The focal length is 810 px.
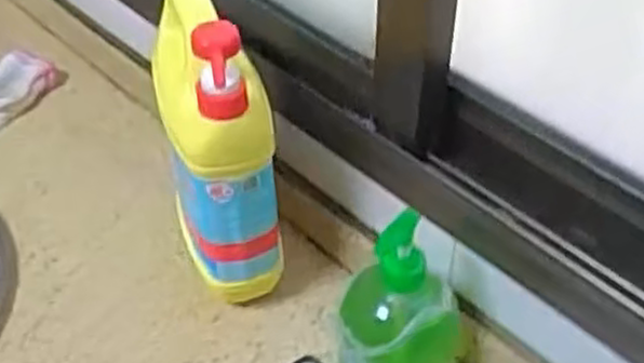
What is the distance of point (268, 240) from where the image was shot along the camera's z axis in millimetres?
612

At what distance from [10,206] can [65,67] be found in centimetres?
24.8

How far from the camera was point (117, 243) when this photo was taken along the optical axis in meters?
0.720

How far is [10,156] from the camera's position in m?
0.810

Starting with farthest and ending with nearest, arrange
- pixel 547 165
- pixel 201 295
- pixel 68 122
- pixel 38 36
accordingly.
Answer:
1. pixel 38 36
2. pixel 68 122
3. pixel 201 295
4. pixel 547 165

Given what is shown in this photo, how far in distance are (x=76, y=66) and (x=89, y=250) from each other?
1.041 feet

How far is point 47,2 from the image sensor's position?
96.4cm

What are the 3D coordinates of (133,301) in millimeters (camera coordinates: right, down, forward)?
(-153, 99, 667)

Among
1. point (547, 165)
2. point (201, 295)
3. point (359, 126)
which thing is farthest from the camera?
point (201, 295)

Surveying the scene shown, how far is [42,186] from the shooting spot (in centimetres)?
77.9

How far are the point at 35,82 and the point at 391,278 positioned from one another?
1.695ft

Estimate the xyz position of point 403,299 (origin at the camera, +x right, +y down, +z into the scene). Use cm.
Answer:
(5.6, 8.2, 55.4)

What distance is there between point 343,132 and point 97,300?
0.245 meters

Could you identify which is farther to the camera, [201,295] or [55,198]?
[55,198]

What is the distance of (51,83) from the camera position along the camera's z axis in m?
0.889

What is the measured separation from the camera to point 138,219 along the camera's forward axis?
2.424 ft

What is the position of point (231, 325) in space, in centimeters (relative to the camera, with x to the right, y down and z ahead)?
(-7.2, 11.5, 64.8)

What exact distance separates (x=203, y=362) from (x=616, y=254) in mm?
315

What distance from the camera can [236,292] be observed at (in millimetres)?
647

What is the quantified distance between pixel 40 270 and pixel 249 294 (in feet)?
0.608

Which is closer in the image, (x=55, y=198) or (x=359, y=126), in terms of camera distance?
(x=359, y=126)

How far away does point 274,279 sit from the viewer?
0.651m
